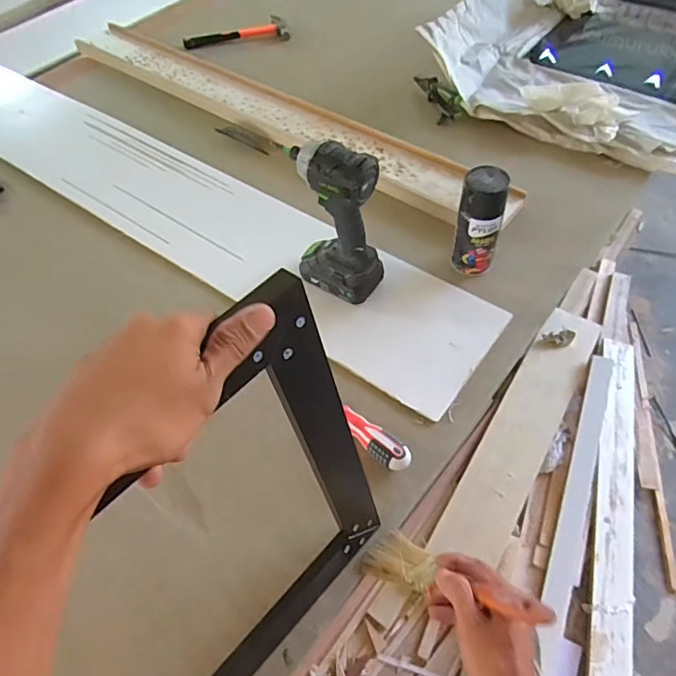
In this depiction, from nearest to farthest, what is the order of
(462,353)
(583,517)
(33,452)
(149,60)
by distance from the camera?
(33,452)
(462,353)
(149,60)
(583,517)

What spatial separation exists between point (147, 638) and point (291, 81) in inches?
43.73

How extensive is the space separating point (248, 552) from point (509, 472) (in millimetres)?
945

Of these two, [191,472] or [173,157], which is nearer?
[191,472]

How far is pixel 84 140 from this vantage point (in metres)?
1.065

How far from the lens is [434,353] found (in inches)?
29.56

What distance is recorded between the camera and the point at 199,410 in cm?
28.6

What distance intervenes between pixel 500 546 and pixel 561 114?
3.185ft

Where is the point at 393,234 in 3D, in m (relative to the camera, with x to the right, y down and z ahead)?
(0.097, -0.180, 0.930)

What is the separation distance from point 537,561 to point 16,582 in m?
1.291

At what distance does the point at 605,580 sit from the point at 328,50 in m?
1.395

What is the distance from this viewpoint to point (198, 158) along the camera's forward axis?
104.4cm

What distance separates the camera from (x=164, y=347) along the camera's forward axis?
0.287 meters

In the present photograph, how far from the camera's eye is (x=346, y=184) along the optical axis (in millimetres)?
649

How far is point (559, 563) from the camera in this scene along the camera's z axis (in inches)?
49.96

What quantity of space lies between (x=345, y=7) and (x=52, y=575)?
1.397 meters

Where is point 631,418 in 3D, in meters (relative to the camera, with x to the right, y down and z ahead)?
(0.801, 0.219, 1.450)

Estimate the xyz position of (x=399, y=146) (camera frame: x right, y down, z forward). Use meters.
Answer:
(0.114, -0.357, 0.988)

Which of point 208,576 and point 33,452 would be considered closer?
point 33,452

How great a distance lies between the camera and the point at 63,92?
1.180m

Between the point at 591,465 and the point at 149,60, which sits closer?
the point at 149,60

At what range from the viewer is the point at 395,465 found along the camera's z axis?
2.125ft

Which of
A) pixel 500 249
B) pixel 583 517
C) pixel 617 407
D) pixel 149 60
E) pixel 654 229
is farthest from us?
pixel 654 229
